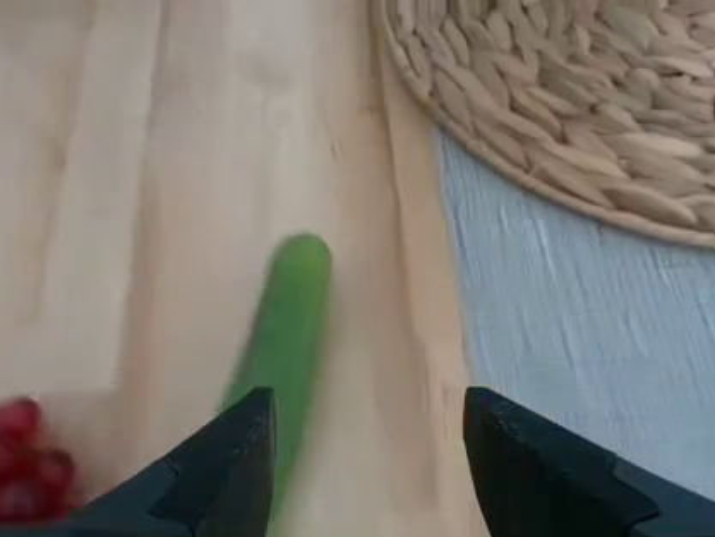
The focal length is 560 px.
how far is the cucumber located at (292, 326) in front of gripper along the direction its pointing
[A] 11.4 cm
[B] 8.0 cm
[A]

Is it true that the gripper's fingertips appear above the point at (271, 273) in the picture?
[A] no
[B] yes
[A]

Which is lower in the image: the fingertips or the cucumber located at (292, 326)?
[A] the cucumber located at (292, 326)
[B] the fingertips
[B]

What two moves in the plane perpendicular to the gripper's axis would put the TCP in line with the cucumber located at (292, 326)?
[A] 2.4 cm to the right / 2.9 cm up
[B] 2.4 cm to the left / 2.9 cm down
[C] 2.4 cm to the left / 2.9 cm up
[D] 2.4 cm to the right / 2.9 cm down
[B]

